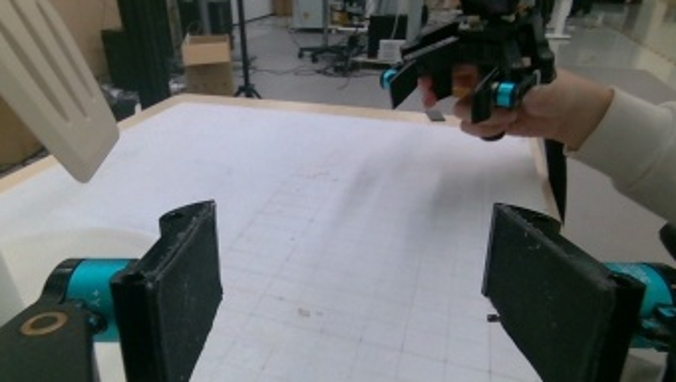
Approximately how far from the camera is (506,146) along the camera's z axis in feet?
1.71

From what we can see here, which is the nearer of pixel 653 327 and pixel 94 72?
pixel 653 327

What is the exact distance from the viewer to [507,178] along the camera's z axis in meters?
0.45

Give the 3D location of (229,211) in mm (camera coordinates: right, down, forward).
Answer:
(-97, 19, 378)

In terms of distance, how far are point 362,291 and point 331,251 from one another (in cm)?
5.0

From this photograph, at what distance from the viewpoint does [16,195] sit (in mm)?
394

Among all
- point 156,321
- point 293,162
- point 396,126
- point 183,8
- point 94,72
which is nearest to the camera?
point 156,321

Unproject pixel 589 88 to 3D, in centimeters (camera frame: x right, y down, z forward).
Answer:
(20.9, -8.5, 37.7)

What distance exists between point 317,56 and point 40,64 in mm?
3703

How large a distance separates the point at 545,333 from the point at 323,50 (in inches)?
150.55

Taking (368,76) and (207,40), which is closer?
(207,40)

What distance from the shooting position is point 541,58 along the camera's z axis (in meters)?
0.34

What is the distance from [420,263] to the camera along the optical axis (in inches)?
12.57

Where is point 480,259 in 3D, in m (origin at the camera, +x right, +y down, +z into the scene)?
(0.105, 0.051, 0.324)

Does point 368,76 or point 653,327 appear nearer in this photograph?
point 653,327

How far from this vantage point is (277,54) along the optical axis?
4.01 m

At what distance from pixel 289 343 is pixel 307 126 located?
0.37 m

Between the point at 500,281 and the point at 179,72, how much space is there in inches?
140.12

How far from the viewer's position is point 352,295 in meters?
0.29

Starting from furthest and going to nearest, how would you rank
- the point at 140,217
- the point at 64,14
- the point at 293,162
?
the point at 64,14, the point at 293,162, the point at 140,217

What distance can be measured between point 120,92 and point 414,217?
8.149ft

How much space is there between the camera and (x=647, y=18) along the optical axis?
5560 millimetres

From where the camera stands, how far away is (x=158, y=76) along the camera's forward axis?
53.77 inches
